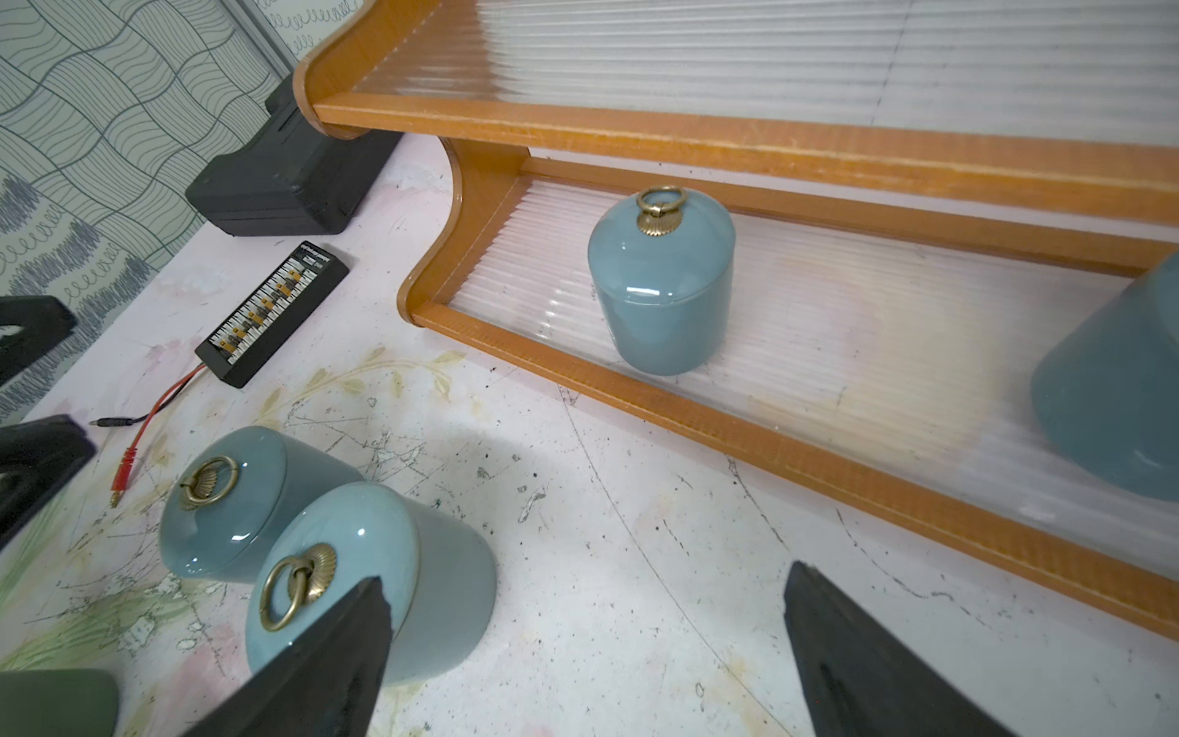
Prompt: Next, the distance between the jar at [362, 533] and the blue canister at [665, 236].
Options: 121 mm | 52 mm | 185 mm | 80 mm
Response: 185 mm

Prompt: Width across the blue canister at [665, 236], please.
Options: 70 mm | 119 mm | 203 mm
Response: 70 mm

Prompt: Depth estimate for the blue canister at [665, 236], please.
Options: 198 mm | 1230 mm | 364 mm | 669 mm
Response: 198 mm

